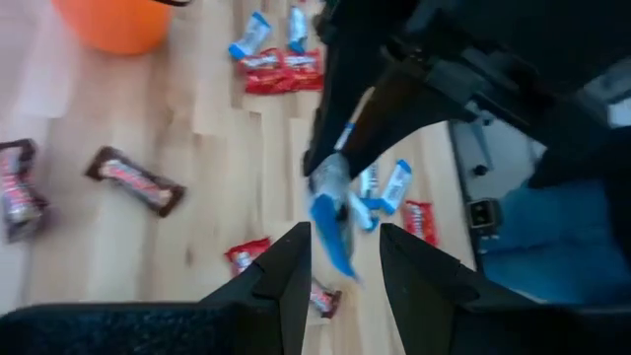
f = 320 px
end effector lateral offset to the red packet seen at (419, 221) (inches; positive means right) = 6
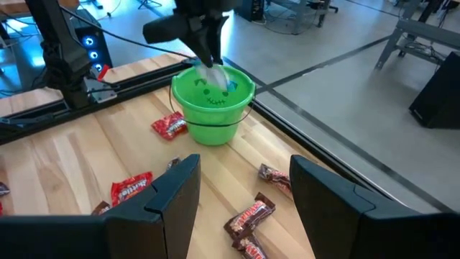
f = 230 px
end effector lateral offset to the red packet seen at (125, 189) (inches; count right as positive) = -8
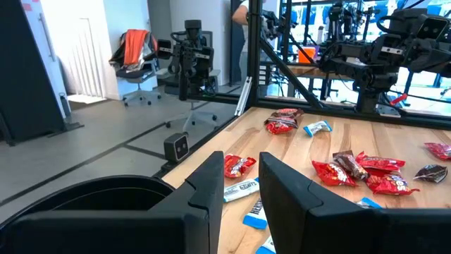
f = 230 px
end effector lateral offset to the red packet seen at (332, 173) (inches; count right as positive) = 7
